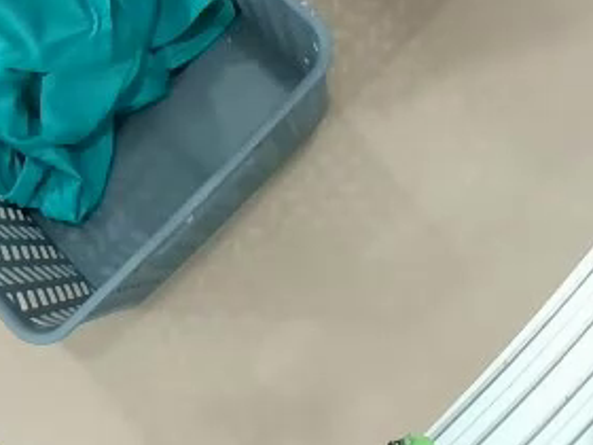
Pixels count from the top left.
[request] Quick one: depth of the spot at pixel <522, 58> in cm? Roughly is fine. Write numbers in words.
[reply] Forty-seven centimetres
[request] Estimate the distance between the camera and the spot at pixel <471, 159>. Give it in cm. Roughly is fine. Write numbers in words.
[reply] Forty-seven centimetres
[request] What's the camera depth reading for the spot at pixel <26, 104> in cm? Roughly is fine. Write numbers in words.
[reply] Forty-five centimetres
